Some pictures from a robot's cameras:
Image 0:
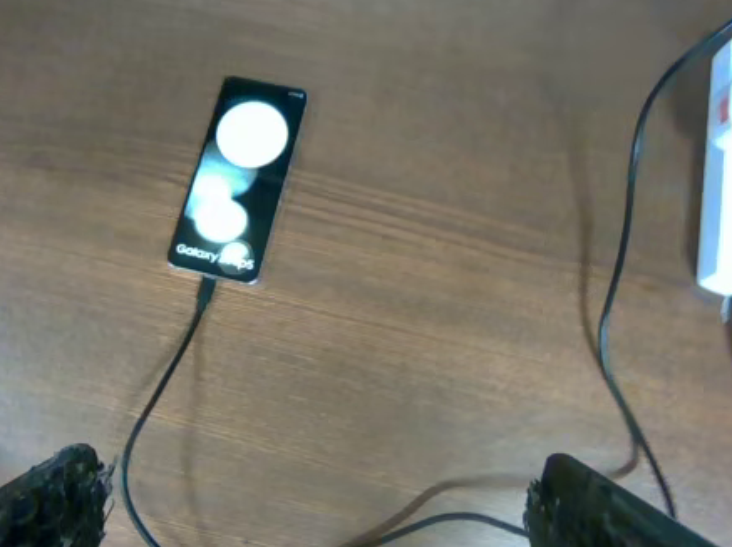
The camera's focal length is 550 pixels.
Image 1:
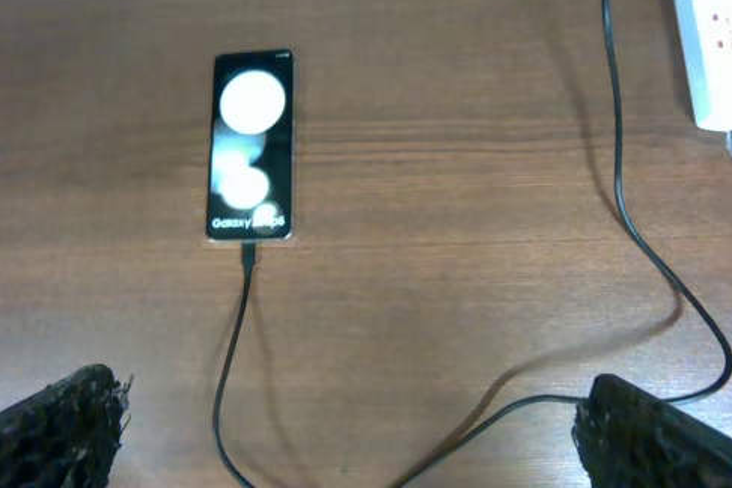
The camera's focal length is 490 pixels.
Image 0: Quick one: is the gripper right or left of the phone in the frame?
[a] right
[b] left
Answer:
[a]
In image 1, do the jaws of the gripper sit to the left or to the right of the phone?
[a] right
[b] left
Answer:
[a]
